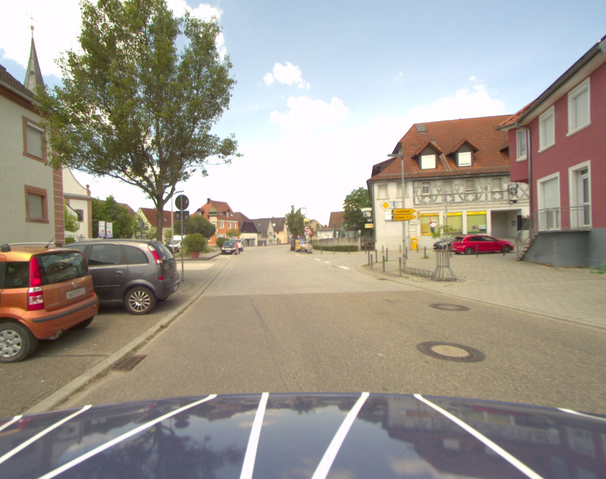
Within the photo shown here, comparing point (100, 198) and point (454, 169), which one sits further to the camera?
point (100, 198)

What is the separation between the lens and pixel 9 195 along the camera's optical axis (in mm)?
9480

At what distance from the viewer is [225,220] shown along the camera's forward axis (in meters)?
77.9

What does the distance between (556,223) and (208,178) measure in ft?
54.6

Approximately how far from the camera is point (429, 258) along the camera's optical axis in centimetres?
2039

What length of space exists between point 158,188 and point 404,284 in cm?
888

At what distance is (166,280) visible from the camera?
6.15m

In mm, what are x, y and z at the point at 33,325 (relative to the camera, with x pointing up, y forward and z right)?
(-1124, 3411, -3529)

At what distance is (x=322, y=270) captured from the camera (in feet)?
52.0

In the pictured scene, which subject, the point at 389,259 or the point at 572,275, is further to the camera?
the point at 389,259

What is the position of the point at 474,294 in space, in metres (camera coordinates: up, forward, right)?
(-1.54, 8.87, 4.64)

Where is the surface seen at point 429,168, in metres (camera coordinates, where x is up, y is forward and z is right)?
(7.18, 32.40, 12.54)

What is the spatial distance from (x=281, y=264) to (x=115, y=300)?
546 inches

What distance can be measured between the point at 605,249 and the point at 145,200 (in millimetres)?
16025

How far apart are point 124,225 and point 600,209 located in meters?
70.0

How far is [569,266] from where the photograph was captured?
525 inches

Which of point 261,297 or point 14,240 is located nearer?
point 261,297

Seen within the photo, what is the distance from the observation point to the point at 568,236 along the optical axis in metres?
13.4

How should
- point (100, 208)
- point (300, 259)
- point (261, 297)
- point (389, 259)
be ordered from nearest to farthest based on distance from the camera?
1. point (261, 297)
2. point (389, 259)
3. point (300, 259)
4. point (100, 208)

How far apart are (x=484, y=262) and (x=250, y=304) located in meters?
14.0

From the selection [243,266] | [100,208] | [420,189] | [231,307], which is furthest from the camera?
[100,208]

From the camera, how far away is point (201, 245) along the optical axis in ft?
75.6

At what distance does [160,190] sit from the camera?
8.88m
